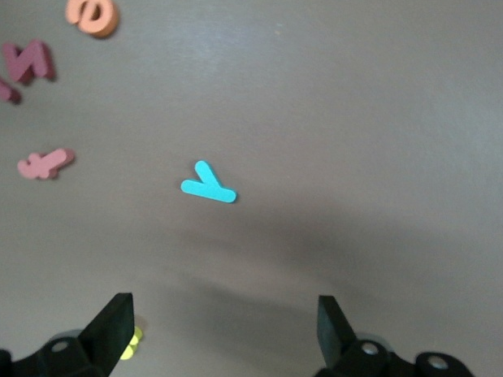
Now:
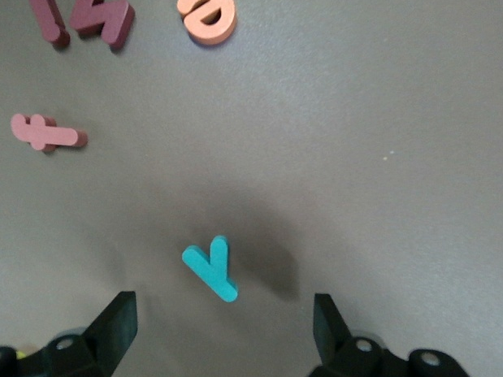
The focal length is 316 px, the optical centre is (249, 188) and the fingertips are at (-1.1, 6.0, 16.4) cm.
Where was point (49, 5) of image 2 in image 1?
out of view
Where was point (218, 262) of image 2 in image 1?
[208, 177]
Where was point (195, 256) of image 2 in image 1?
[190, 183]
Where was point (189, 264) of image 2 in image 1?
[189, 192]
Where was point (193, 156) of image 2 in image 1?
[148, 117]
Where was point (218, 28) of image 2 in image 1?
[106, 16]
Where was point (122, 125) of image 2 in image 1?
[89, 127]
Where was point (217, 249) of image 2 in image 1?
[202, 169]
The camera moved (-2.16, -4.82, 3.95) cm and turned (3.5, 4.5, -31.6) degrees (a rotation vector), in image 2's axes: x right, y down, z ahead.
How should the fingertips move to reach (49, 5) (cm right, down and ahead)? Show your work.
In image 1: out of view, so can't triangulate
Depth ≈ 14.6 cm
Right of the camera ≈ -9.3 cm
Down from the camera ≈ -8.6 cm
Offset = (right, down, depth) − fingertips = (-9.3, -8.6, 14.6) − (-1.1, 6.0, 16.4) = (-8.2, -14.6, -1.8) cm
Between the fingers? no
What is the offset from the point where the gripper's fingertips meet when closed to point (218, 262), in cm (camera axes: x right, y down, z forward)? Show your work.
In image 1: (208, 177)
Lens distortion: small
With the camera's turn undone = (208, 177) rotated by (-3.5, -4.5, 31.6) degrees = (191, 169)
Disparity in y = 169 − 262 = -93 px
Pixels from centre = 169 − 188 = -19 px
Depth = (focal length × move down − pixels from centre × move ahead) ÷ disparity = (316 × (-4.82) − (-19) × 3.95) ÷ (-93) = (-1523.12 − (-75.05)) ÷ (-93) = -1448.07 ÷ (-93) = 15.6 cm
Right of the camera = (x − centre x) × depth ÷ focal length = (218 − 249) × 15.6 ÷ 316 = -1.5 cm
Down from the camera = (y − centre y) × depth ÷ focal length = (262 − 188) × 15.6 ÷ 316 = 3.7 cm
Offset = (right, down, depth) − fingertips = (-1.5, 3.7, 15.6) − (-1.1, 6.0, 16.4) = (-0.4, -2.3, -0.8) cm
Between the fingers? no
